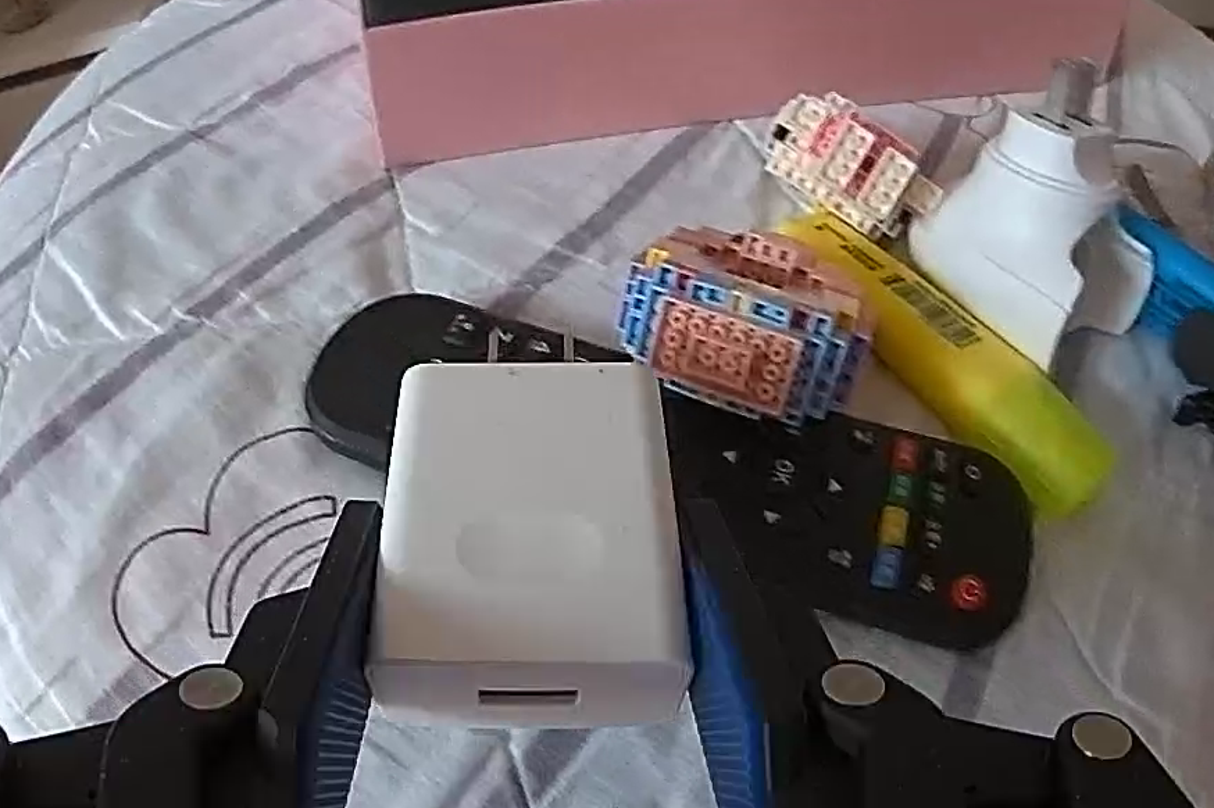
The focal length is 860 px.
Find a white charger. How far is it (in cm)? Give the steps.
Location: (529, 540)
Edge pixels: (381, 544), (677, 544)
Size in the image = 677 − 381 = 296 px
Actual size ≈ 3.6 cm
Depth = focal length × actual size ÷ size in the image = 860 × 3.6 ÷ 296 = 10.5 cm
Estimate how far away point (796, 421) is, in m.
0.16
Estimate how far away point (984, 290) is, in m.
0.18
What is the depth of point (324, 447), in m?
0.17
